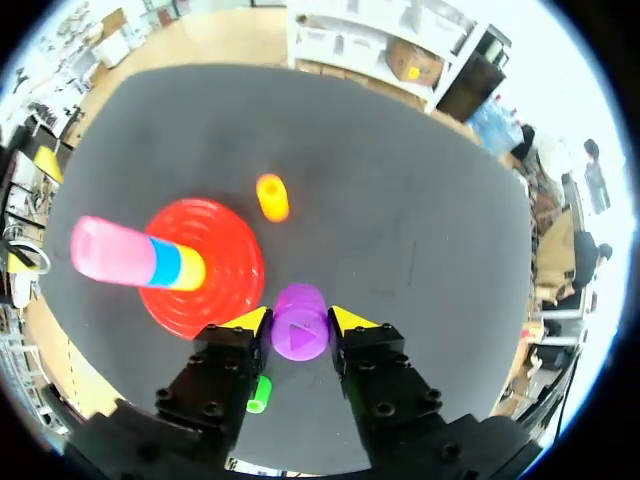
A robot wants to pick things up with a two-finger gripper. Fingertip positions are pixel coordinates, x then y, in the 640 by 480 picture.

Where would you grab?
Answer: [[252, 208], [295, 195]]

